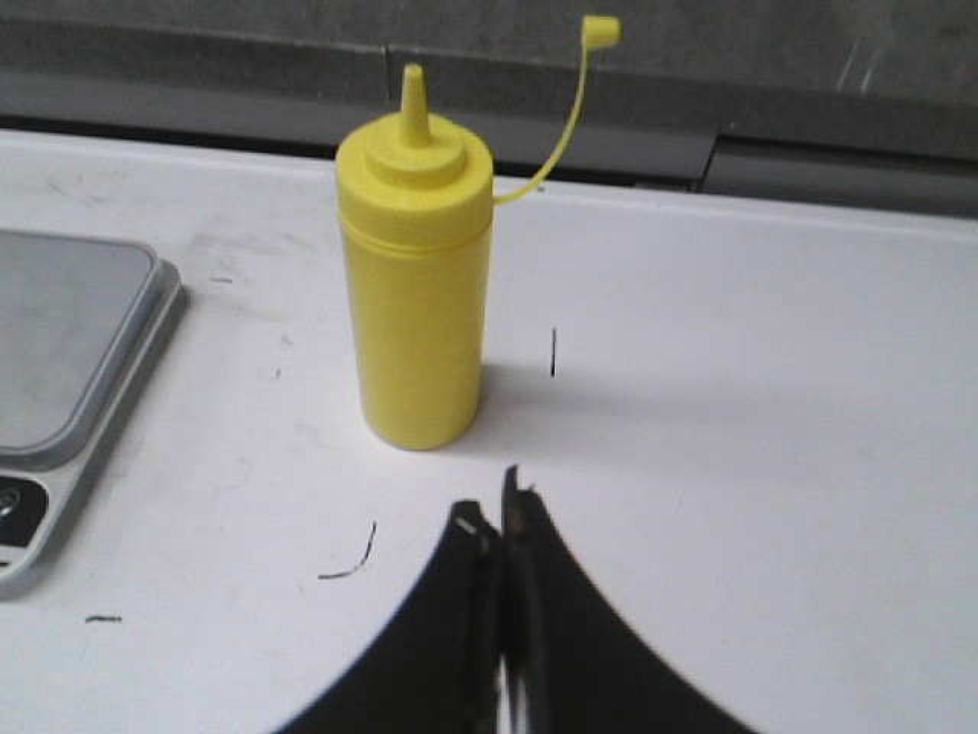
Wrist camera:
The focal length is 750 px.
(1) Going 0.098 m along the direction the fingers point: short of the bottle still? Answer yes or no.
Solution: yes
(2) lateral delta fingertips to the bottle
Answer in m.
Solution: left: 0.030
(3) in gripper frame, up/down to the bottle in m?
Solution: up: 0.036
